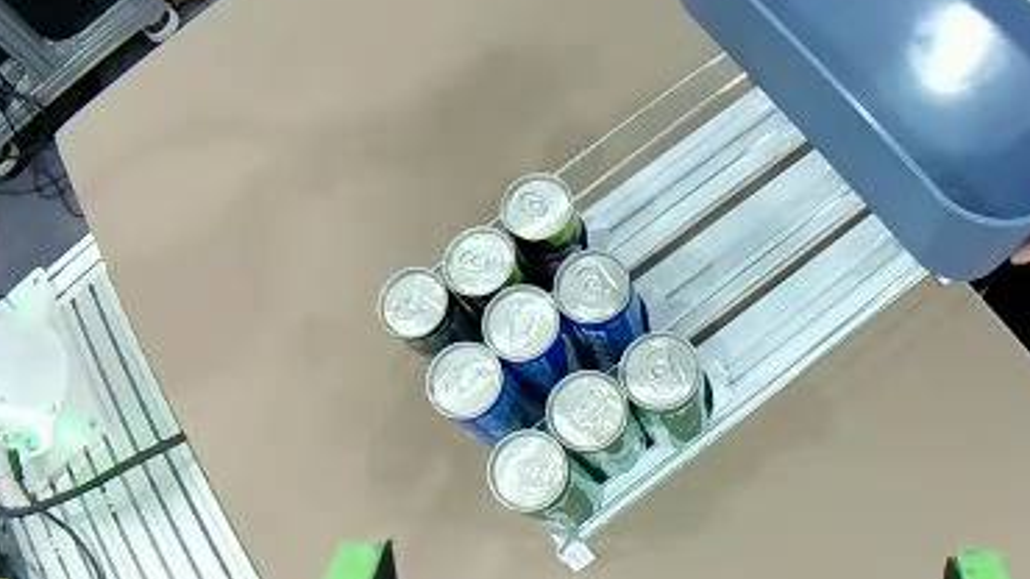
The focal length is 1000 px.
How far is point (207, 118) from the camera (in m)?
0.912
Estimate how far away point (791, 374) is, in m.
0.756
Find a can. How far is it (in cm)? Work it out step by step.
Location: (535, 360)
Edge pixels: (501, 360), (558, 315)
Span in pixels = sqrt((558 - 501)**2 + (360 - 315)**2) = 73 px
Actual span ~ 4.7 cm
Depth = focal length * actual span / span in pixels = 1000 * 4.7 / 73 = 64.4 cm
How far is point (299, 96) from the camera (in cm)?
90.5
